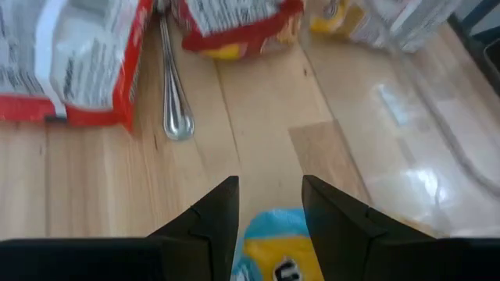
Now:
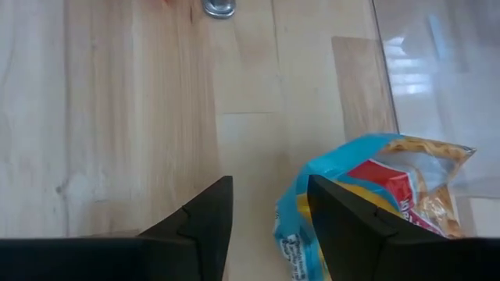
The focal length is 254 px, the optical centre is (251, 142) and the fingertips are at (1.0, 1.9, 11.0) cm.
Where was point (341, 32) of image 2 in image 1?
[296, 123]
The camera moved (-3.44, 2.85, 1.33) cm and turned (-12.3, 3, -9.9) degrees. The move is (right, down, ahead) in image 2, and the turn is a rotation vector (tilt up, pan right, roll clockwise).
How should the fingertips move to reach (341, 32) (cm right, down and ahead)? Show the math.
In image 1: (296, 123)
Lens distortion: small
Corrected for the turn = (296, 123) rotated by (12.3, -3, 9.9) degrees = (291, 74)
Disparity in x = 291 - 341 = -50 px
Pixels from centre = 291 - 251 = 40 px
Depth = (focal length * move right - pixels from centre * move ahead) / disparity = (254 * (-3.44) - 40 * 1.33) / (-50) = (-873.76 - 53.2) / (-50) = -926.96 / (-50) = 18.5 cm
Right of the camera = (x - centre x) * depth / focal length = (341 - 251) * 18.5 / 254 = 6.6 cm
Down from the camera = (y - centre y) * depth / focal length = (32 - 142) * 18.5 / 254 = -8.0 cm
From the fingertips = (right, down, depth) - fingertips = (6.6, -8.0, 18.5) - (1.0, 1.9, 11.0) = (5.6, -9.9, 7.5) cm
Would closing now pinch that exact spot? no
